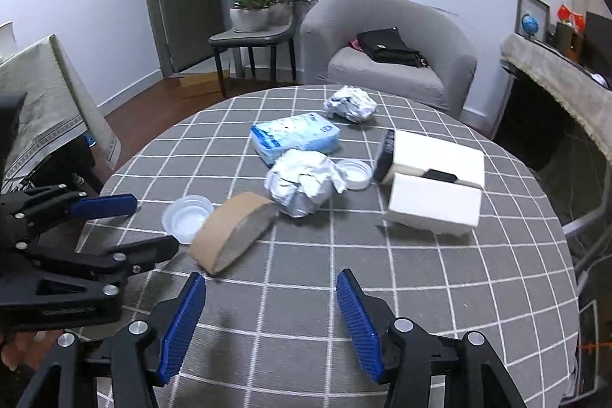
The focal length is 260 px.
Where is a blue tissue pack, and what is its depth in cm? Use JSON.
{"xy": [294, 136], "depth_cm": 23.0}
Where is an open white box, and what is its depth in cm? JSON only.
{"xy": [433, 182], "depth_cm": 15.2}
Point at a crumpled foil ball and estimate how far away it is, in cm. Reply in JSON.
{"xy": [303, 182], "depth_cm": 16.6}
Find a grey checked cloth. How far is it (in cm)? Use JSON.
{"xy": [422, 281], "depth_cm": 14.8}
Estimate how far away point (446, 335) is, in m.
0.119
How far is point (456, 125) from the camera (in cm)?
28.0
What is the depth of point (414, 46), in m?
0.995
